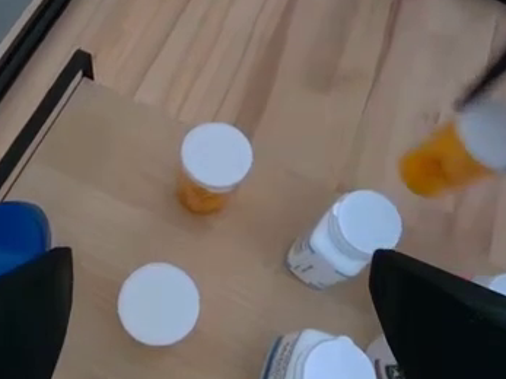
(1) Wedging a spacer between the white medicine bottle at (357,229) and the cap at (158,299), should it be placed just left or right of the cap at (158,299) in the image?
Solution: right
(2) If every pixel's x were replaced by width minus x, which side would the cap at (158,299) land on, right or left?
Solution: right
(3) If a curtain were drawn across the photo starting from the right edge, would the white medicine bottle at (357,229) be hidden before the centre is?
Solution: yes
